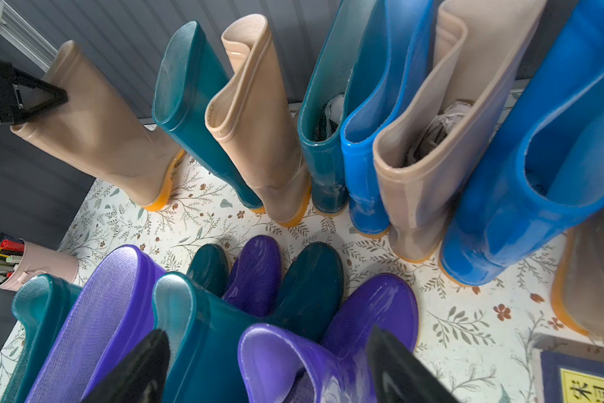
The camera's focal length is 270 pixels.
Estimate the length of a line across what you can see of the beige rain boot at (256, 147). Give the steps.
Physical size ≈ 26.4 cm
Edges: (225, 30), (277, 222)
Size in pixels = sqrt((277 - 225)^2 + (222 - 30)^2) = 199 px
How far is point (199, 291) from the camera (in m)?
0.169
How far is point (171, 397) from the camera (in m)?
0.150
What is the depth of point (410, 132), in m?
0.203
